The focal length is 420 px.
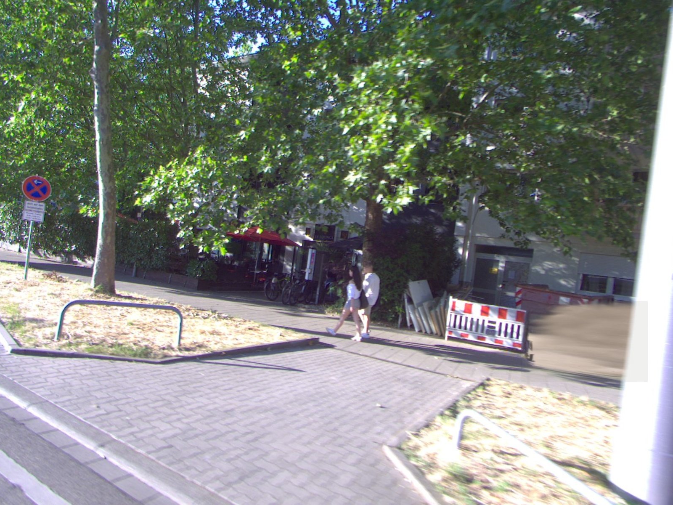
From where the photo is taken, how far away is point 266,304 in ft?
45.1

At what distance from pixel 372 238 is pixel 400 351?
4131 millimetres

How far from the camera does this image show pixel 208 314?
30.1ft

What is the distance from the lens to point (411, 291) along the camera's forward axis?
1184 cm

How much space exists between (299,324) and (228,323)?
2.55m

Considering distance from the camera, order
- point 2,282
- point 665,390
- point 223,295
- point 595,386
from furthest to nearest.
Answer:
1. point 223,295
2. point 2,282
3. point 595,386
4. point 665,390

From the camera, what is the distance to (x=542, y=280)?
15.8 meters

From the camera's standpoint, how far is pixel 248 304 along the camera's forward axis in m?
12.9

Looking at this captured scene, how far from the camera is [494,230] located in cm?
1675

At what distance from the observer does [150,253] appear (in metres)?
16.0

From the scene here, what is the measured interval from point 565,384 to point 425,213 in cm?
1117

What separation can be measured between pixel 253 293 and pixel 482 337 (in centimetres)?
955

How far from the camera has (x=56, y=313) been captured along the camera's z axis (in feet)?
21.8

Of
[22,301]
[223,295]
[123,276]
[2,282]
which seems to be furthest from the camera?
[123,276]

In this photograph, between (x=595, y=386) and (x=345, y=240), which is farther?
(x=345, y=240)

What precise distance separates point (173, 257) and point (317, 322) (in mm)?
7251

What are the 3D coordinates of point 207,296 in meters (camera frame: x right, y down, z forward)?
(-4.50, 1.45, 14.15)

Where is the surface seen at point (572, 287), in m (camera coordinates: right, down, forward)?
(8.44, 1.20, 15.38)

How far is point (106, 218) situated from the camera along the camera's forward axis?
9.32m

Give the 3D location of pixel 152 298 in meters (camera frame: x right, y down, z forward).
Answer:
(-4.88, 1.16, 10.71)

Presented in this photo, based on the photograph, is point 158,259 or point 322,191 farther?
point 158,259

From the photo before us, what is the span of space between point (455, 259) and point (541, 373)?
7857mm
